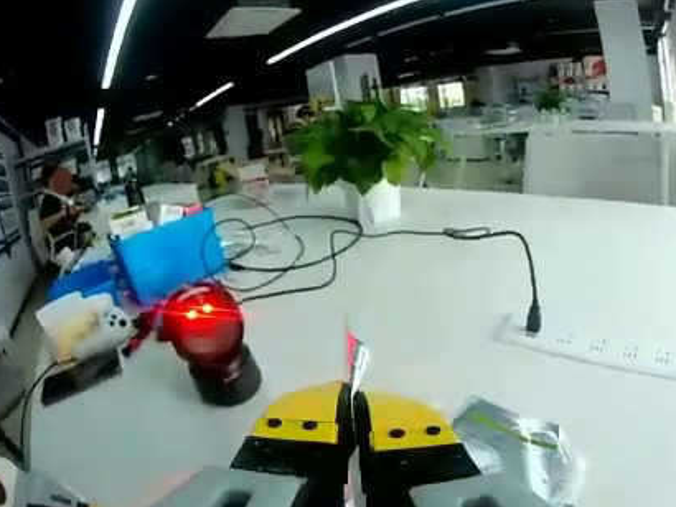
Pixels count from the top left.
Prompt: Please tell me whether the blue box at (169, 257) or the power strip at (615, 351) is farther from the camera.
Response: blue box

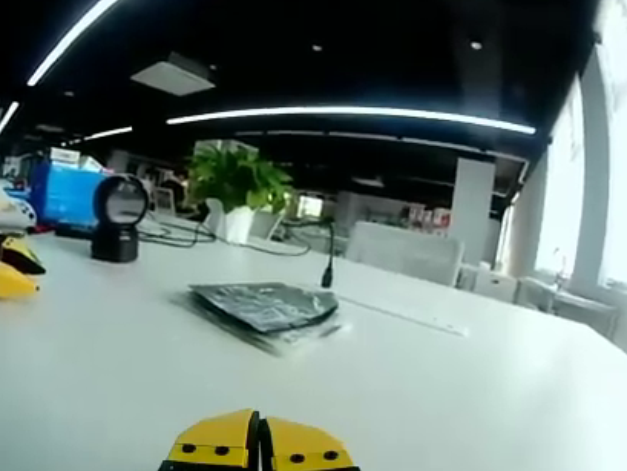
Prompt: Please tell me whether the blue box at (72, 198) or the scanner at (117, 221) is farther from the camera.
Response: blue box

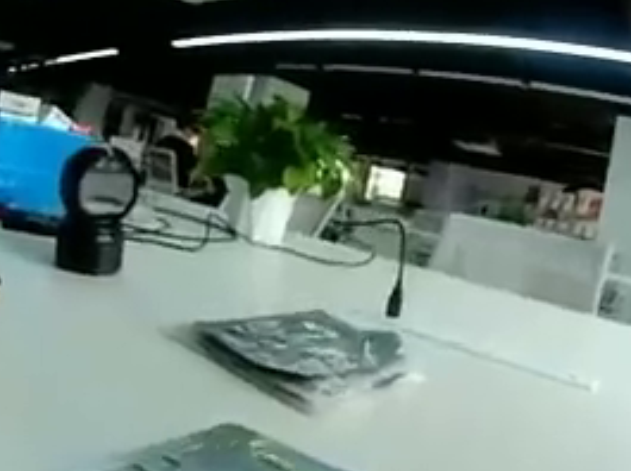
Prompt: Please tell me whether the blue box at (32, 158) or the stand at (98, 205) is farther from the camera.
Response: blue box

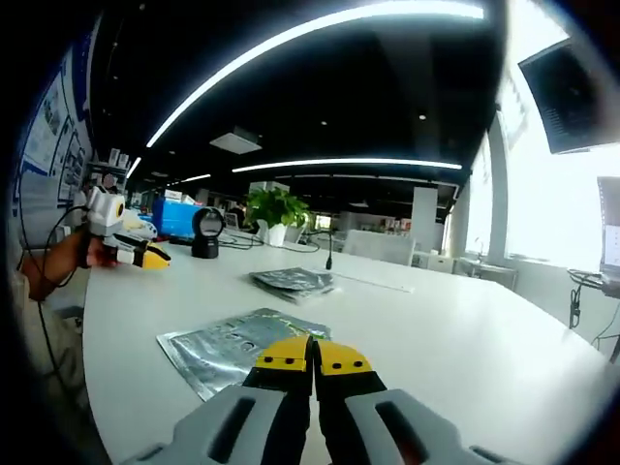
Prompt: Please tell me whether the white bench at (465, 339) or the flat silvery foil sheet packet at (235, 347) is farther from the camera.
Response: white bench

